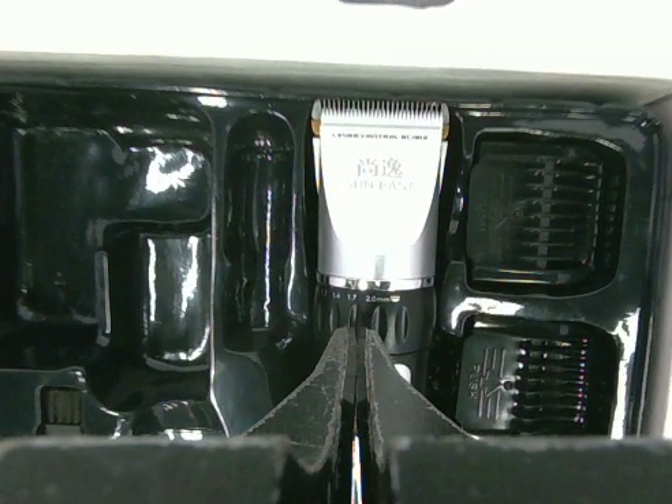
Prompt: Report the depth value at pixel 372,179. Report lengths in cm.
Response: 16.9 cm

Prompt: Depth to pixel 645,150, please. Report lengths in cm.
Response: 16.6 cm

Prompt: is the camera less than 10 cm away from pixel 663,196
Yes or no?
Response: no

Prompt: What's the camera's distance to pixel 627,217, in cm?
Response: 17.0 cm

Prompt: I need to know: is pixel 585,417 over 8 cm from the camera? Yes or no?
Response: yes

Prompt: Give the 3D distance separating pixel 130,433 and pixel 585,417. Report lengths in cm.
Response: 16.1 cm

